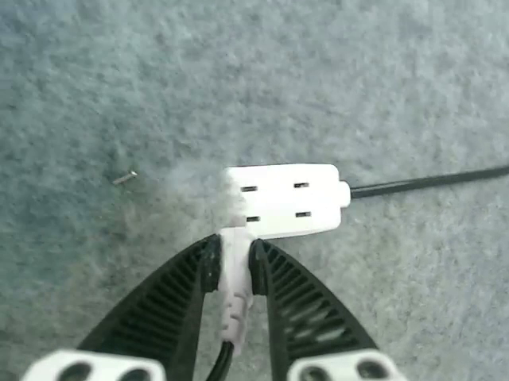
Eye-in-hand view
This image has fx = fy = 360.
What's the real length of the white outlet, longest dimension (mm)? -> Roughly 49 mm
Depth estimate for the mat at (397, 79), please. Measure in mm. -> Roughly 173 mm
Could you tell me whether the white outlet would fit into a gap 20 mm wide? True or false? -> False
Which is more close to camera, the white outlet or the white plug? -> The white plug
